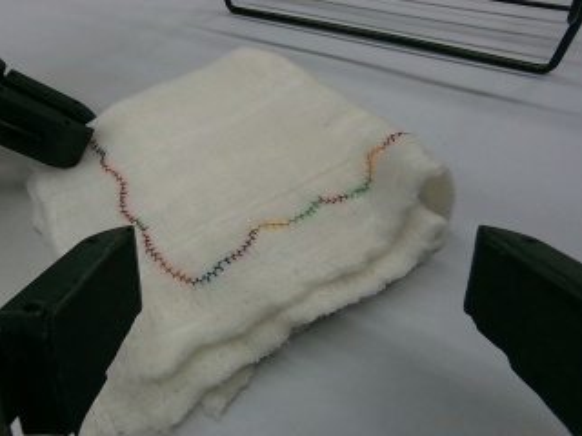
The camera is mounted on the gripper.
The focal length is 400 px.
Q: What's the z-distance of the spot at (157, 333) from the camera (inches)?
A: 5 inches
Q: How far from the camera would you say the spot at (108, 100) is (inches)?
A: 9 inches
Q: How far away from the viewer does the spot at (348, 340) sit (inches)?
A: 5 inches
